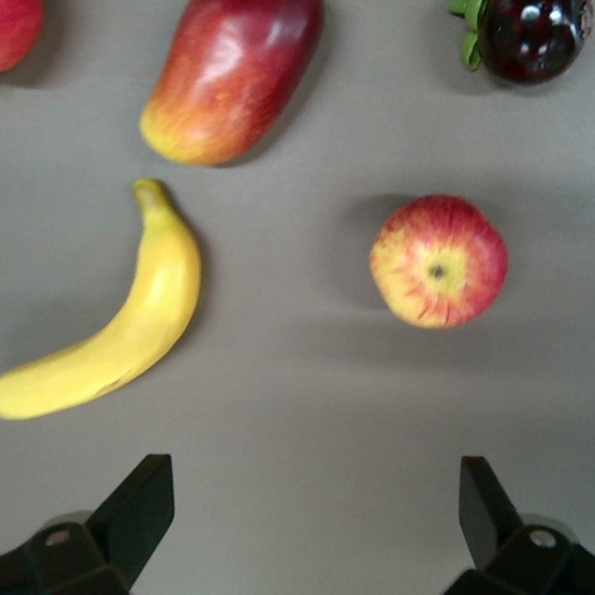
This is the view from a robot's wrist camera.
Prompt: If a conveyor moved the banana sideways until it reached the gripper, would it carry the banana right or left in the camera image?
1. right
2. left
Response: 1

Prompt: Would a small pan to the right move the banana closer to the edge of the picture?
1. yes
2. no
Response: 1

Prompt: The apple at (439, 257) would fall on which page of a book spread, left or right, if the image is printed mirrored?
1. right
2. left
Response: 2

Prompt: Suppose the apple gets nudged to the right in the picture; would it end up more centred?
1. no
2. yes
Response: 1

Prompt: For a loop over y counting up from 0 in top-left-origin pixel coordinates, which is reached first, the apple or the banana?
1. the banana
2. the apple
Response: 2

